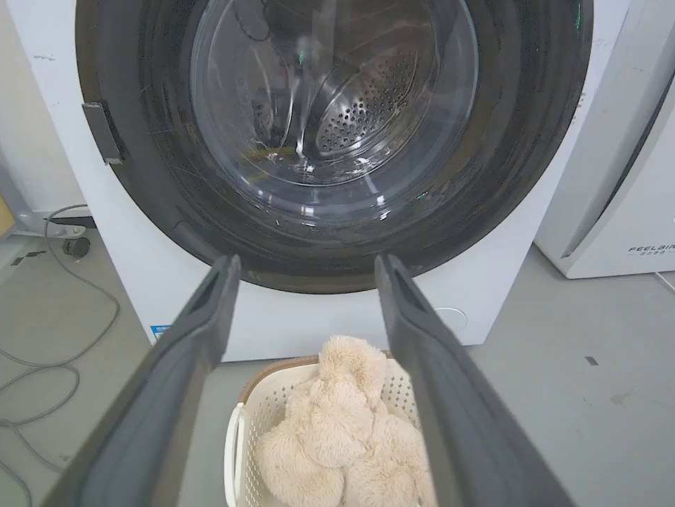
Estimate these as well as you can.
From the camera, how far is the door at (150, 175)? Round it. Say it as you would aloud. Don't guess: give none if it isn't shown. Fourteen inches.
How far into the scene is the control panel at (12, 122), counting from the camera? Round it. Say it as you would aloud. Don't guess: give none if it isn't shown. none
